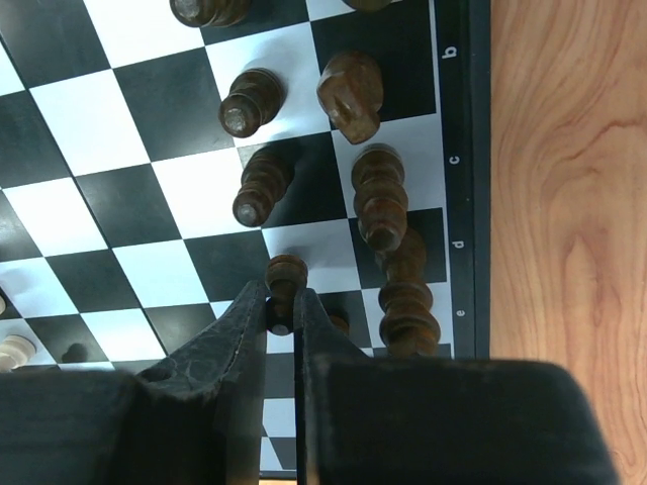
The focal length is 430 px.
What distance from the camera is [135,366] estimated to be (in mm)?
208

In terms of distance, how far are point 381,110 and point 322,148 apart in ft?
0.07

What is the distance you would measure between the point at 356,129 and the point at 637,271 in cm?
13.9

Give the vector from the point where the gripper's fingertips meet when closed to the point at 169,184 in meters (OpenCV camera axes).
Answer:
(-0.040, -0.038, 0.001)

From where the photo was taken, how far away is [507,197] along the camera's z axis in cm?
15.9

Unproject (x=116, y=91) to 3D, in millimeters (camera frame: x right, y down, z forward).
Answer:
(-66, -48, 134)

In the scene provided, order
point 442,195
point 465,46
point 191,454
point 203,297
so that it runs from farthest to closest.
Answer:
point 203,297, point 442,195, point 465,46, point 191,454

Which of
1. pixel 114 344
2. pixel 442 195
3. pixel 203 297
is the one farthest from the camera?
pixel 114 344

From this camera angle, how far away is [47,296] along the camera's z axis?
0.613 ft

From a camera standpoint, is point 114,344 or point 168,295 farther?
point 114,344

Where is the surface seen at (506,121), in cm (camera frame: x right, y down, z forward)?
(6.0, -3.9, 14.5)

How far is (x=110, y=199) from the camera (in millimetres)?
156

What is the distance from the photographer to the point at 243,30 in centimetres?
12.1

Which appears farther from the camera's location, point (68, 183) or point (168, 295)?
point (168, 295)

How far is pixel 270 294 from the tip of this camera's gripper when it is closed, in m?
0.005

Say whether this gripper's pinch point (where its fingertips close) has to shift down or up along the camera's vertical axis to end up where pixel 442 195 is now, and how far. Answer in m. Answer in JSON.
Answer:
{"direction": "up", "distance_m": 0.032}

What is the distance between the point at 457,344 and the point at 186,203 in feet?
0.39

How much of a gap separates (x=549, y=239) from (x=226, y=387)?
0.14 m

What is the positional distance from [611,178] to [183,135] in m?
0.14

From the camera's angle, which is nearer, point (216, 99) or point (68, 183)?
point (216, 99)

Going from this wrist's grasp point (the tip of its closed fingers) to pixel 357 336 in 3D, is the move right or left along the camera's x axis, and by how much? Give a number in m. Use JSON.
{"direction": "right", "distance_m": 0.028}

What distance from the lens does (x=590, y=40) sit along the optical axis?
13.0cm

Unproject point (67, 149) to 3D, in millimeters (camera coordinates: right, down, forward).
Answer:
(-90, -33, 146)

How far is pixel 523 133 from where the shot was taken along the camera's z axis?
0.481ft

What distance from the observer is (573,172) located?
152 mm

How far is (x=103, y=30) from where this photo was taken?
0.406 ft

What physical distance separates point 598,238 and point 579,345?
0.06m
